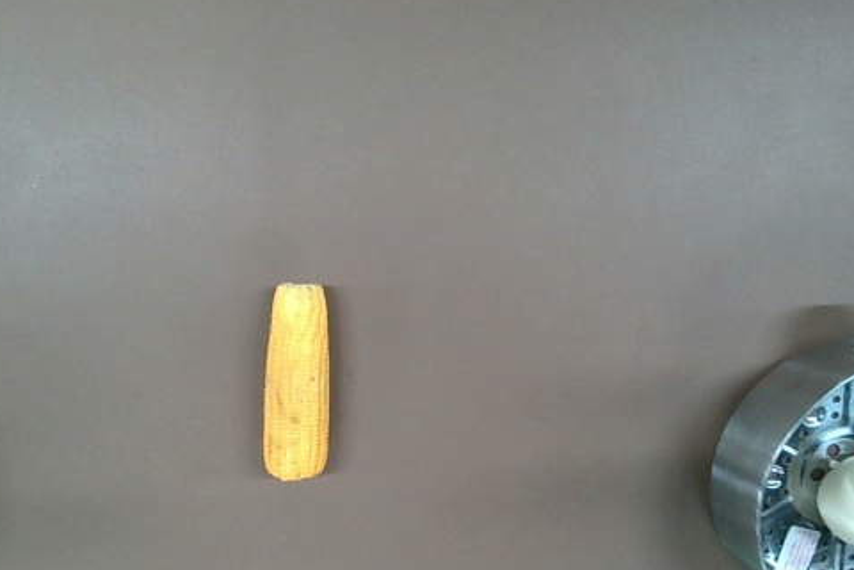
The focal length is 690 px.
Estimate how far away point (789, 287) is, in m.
0.549
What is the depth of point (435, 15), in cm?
50.8
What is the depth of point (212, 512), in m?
0.587
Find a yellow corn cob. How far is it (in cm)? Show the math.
Position in the image: (294, 440)
Opposite edges: (296, 284), (296, 480)
Apparent size = 480 - 284 = 196 px
Real size: about 15.0 cm
Depth = focal length * real size / apparent size = 690 * 15.0 / 196 = 52.8 cm
